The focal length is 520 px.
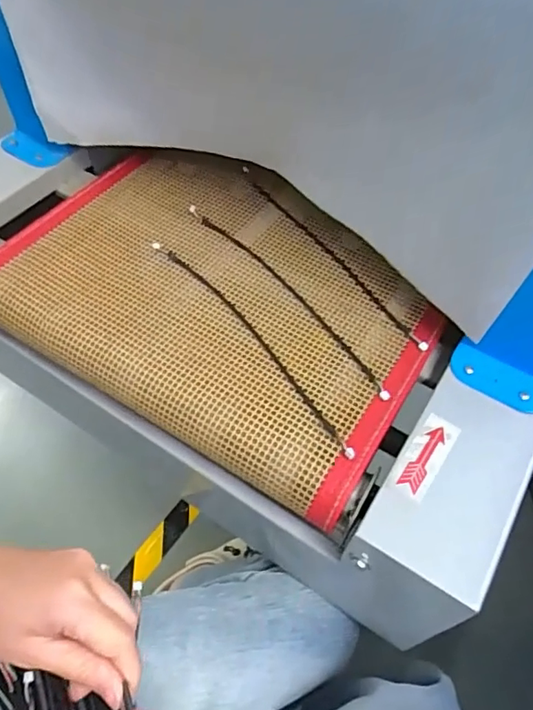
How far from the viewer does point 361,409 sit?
41.1 centimetres

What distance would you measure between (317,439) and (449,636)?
1.823 feet

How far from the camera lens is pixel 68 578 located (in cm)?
25.9

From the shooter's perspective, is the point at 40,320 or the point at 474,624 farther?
the point at 474,624

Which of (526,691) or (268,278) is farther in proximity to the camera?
(526,691)

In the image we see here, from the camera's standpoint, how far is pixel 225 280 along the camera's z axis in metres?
0.493

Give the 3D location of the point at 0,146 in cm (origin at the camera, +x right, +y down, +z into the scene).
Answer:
(-29.7, -23.3, 58.4)

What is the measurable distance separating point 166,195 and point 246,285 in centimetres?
14.7

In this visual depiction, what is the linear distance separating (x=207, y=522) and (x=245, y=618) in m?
0.497

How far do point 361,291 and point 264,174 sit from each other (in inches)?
6.37

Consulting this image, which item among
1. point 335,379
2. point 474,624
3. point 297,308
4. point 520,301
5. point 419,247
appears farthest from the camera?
point 474,624

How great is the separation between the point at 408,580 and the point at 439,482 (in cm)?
6.9

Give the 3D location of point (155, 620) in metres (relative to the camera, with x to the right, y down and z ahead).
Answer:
(-0.089, 0.214, 0.421)

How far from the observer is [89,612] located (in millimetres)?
256

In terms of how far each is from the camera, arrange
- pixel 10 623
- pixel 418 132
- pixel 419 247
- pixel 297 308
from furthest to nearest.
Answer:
pixel 419 247
pixel 418 132
pixel 297 308
pixel 10 623

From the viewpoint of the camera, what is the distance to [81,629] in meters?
0.254

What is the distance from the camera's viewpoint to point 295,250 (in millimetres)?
514

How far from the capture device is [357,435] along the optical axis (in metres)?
0.395

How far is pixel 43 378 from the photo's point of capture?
1.739ft

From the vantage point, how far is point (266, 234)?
532mm

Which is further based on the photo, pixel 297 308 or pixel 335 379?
pixel 297 308

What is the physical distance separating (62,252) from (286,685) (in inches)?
17.27

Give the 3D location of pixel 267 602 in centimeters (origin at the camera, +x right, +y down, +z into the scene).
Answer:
(0.1, 22.1, 46.7)
